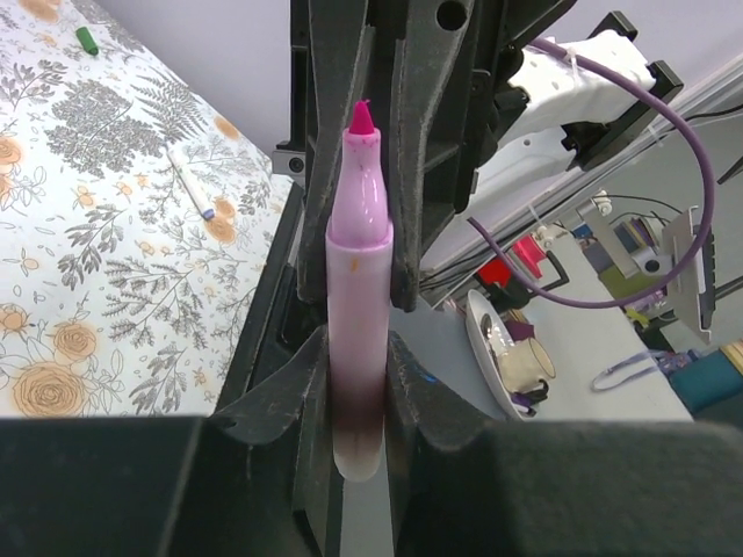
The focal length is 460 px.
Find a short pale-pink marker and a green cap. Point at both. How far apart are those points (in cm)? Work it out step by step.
Short pale-pink marker: pixel (358, 279), depth ≈ 9.5 cm
Green cap: pixel (87, 41), depth ≈ 50.2 cm
Offset in the image plane ≈ 40.7 cm
Depth offset = 50.2 - 9.5 = 40.7 cm
Total distance = √(offset in the image plane² + depth offset²) = √(40.7² + 40.7²) = 57.6 cm
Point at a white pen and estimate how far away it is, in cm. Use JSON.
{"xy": [192, 186], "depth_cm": 50.1}
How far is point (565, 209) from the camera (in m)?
0.751
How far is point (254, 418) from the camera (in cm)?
7.6
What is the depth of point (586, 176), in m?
0.715
